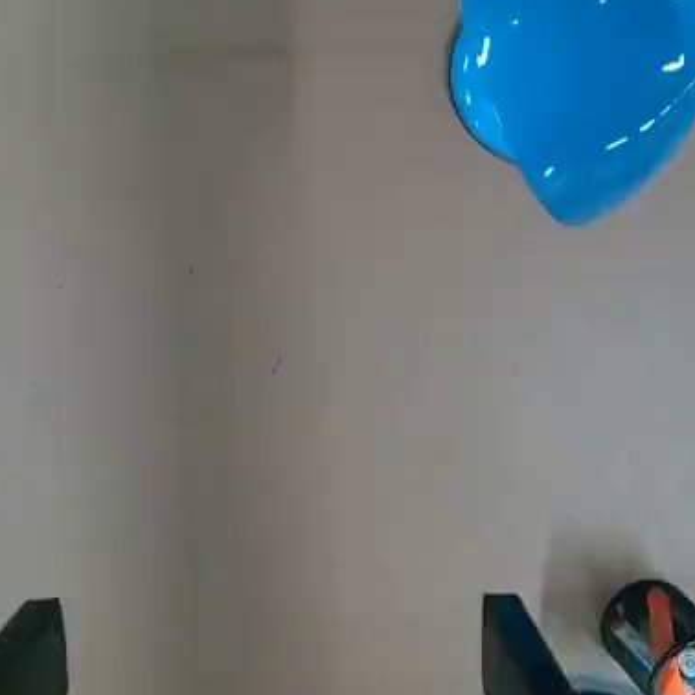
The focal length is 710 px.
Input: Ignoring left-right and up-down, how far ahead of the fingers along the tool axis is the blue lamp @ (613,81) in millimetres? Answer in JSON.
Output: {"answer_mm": 97}
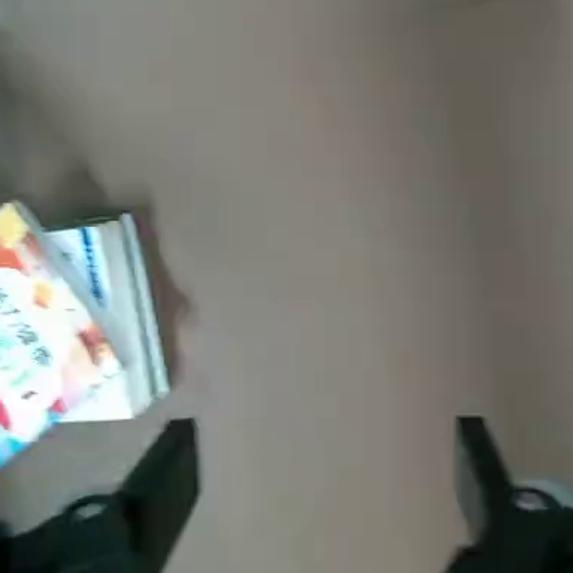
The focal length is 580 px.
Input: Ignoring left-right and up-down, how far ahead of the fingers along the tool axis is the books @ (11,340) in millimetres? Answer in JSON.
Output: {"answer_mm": 323}
